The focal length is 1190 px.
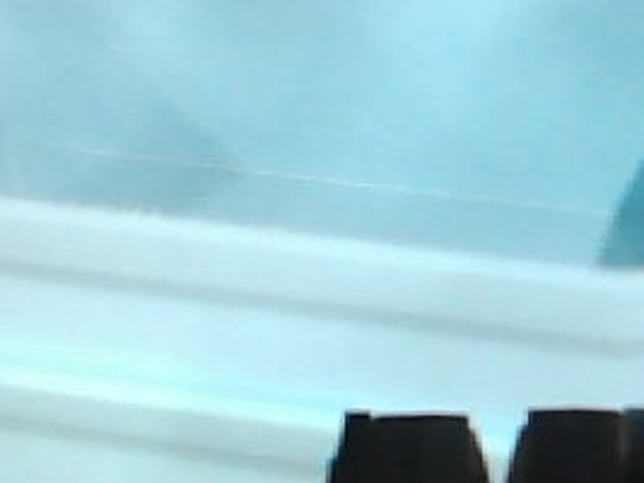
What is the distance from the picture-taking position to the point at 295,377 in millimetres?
238

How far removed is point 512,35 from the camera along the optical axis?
41.8 centimetres

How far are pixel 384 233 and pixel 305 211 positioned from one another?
32 mm

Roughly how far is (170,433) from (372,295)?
0.177 feet

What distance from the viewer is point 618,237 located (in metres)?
0.469

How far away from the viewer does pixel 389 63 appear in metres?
0.442

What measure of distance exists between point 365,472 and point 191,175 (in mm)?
388

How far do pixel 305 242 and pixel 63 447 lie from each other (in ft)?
0.239

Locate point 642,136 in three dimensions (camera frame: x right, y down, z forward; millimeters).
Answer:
(124, -40, 450)

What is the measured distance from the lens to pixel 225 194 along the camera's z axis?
47.8 centimetres

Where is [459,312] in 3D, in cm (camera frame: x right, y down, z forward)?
(2.5, 1.3, 22.0)

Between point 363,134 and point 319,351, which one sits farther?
point 363,134

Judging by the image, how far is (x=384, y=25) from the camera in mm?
436

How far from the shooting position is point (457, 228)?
477 mm

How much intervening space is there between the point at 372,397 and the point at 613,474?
0.132m

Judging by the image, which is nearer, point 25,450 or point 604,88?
point 25,450

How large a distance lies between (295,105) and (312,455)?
244 millimetres

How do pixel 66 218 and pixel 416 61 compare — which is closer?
pixel 66 218

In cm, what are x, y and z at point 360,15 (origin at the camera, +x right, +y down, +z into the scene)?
(1.4, -8.3, 43.8)

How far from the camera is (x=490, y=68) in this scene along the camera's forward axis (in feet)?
1.400

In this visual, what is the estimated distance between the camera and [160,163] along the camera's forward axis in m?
0.498
